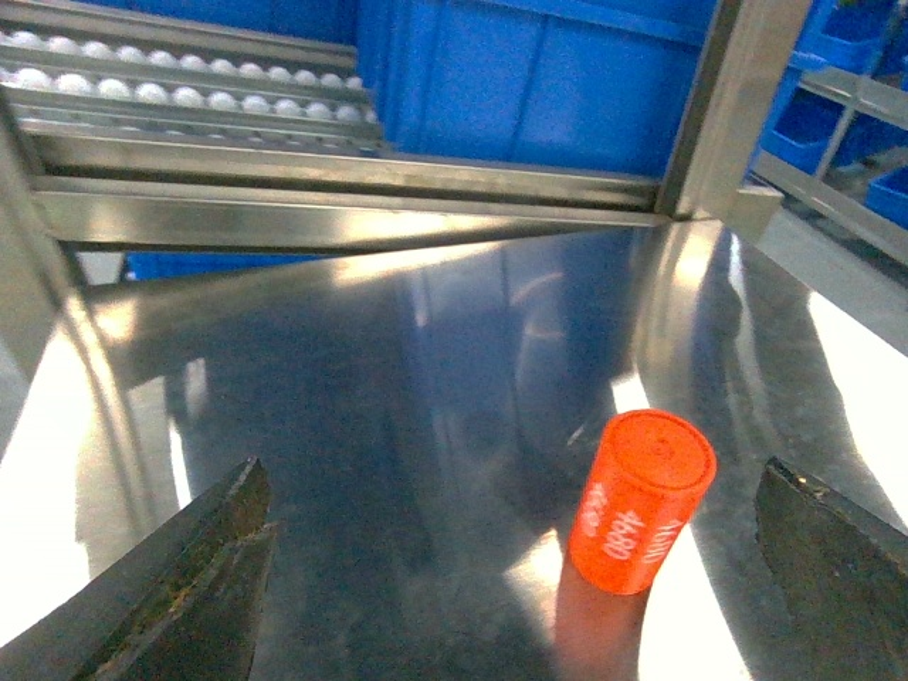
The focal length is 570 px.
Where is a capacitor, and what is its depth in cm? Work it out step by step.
Pixel: (643, 500)
Opposite edges: (589, 475), (682, 527)
Span in the image = sqrt((682 - 589)^2 + (527 - 475)^2) = 107 px
Real span ≈ 4.4 cm
Distance from the camera = focal length * real span / span in the image = 570 * 4.4 / 107 = 23.4 cm
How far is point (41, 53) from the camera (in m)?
0.660
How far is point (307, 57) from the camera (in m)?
0.761
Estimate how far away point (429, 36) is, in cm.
51.7
